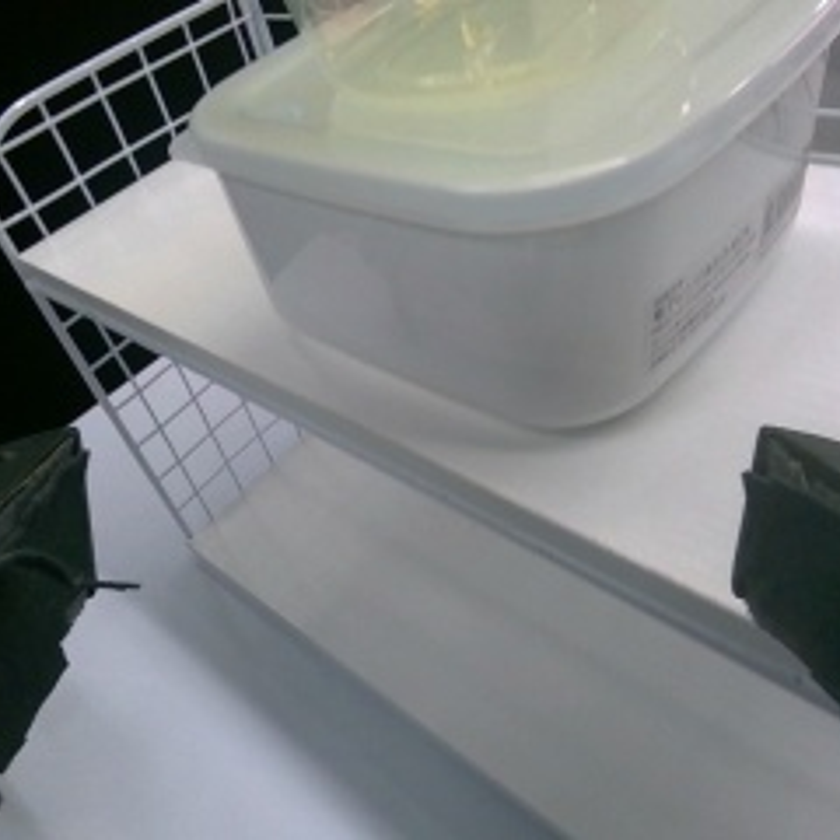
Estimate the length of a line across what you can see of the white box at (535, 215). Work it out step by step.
Real span ≈ 12.7 cm
Opposite edges: (236, 215), (792, 215)
Span in the image = 792 - 236 = 556 px
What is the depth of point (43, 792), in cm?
36.0
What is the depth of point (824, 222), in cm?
19.6
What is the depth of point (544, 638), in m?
0.333
